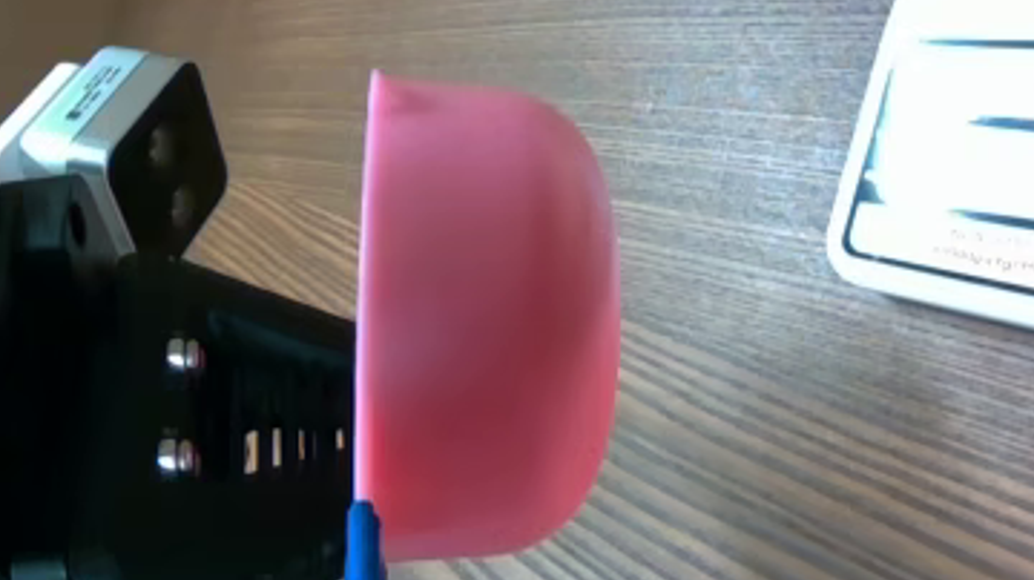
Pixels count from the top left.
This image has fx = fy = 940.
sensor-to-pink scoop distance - 4.5 inches
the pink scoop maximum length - 2.5 inches
